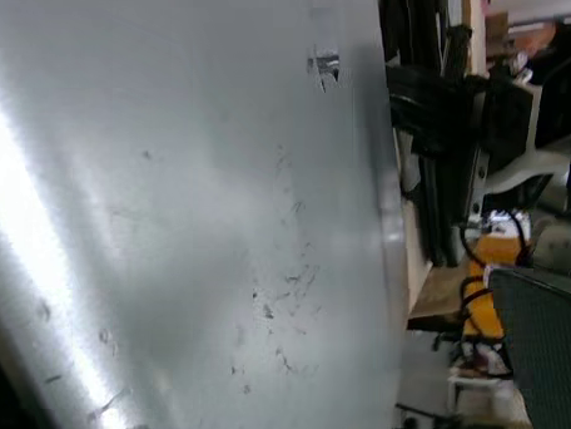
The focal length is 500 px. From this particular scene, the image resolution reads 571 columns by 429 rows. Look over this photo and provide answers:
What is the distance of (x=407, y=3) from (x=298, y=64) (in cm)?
24.0

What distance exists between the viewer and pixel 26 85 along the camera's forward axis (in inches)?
2.81

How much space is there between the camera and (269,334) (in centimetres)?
10.9

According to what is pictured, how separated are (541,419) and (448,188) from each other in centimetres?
23.4

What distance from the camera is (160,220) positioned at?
0.250 ft

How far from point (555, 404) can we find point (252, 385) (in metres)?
0.054

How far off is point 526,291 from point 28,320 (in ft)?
0.266

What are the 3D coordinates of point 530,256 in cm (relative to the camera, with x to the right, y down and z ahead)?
(18.6, 3.2, 37.6)

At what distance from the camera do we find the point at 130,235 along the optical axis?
72 mm

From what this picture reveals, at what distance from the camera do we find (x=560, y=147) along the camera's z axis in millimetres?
235

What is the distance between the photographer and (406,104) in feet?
0.939

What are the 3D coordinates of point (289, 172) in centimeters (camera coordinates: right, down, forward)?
(0.1, -1.1, 12.9)

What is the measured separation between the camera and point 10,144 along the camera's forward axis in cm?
6.8

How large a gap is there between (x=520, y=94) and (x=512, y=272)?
193 mm

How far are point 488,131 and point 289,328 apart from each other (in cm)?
19.5

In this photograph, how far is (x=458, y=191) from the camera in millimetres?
293

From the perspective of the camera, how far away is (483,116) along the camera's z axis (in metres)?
0.271

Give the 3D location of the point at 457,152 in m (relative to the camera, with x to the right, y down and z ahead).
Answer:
(0.102, -0.037, 0.295)
